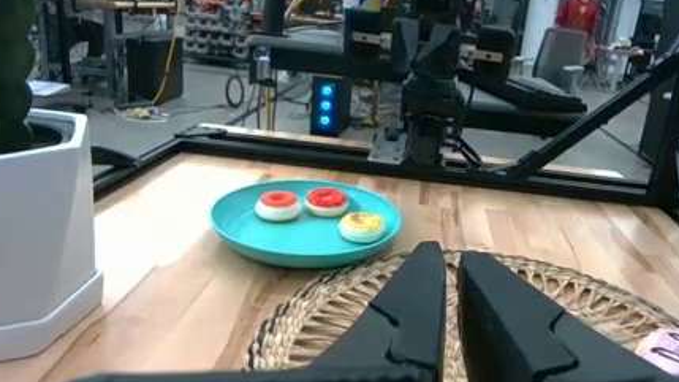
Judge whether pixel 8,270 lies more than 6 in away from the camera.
yes
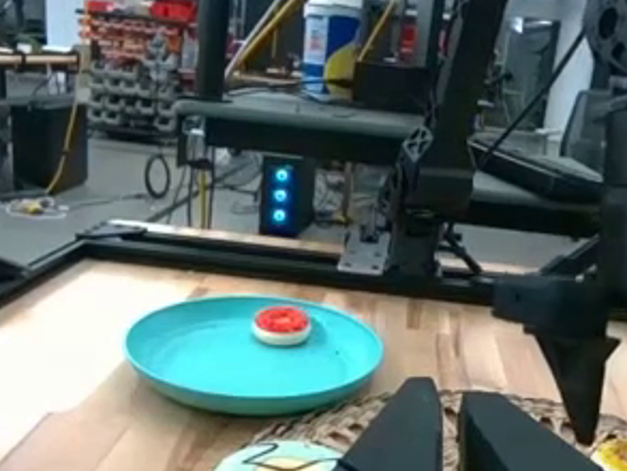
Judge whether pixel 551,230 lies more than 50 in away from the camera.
no
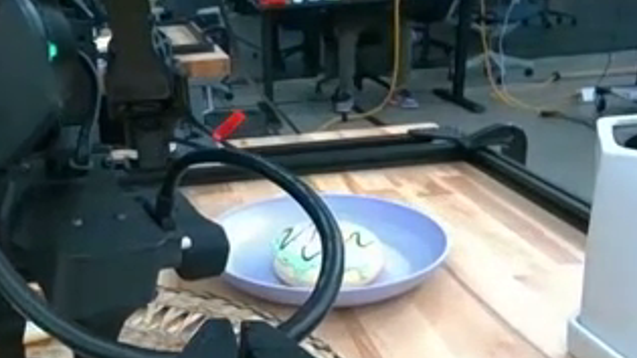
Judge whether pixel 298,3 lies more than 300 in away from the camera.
no
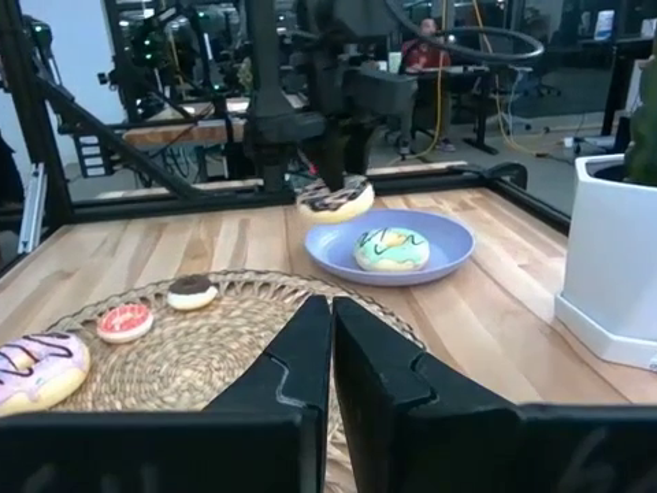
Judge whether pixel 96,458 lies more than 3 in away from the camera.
no
